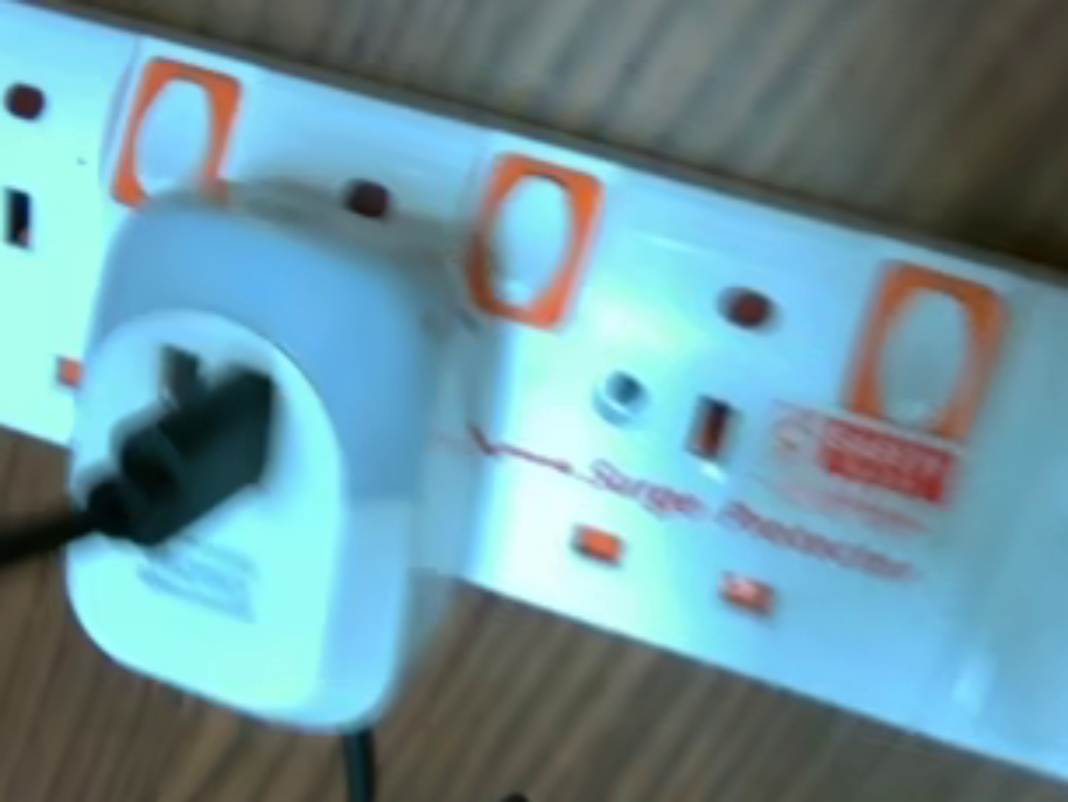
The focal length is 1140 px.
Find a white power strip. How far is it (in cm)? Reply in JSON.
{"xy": [859, 457], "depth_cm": 14.9}
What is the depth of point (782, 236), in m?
0.148
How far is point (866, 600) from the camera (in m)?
0.156
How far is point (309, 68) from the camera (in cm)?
16.9
